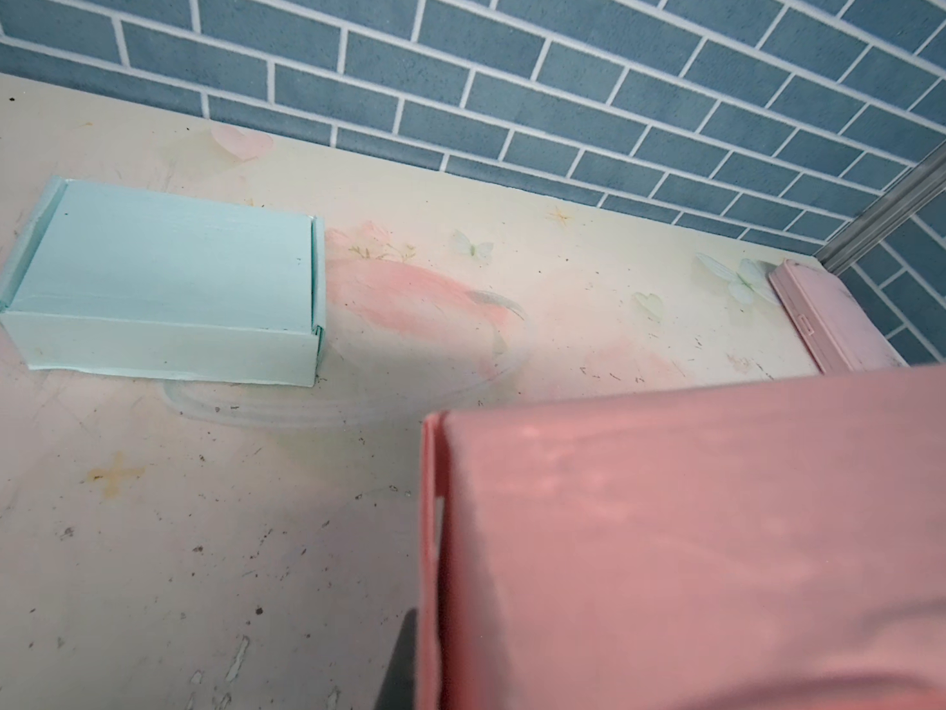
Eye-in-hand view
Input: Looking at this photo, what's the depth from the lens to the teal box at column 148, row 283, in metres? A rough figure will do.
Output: 0.24 m.
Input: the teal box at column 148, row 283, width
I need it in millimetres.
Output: 112 mm.
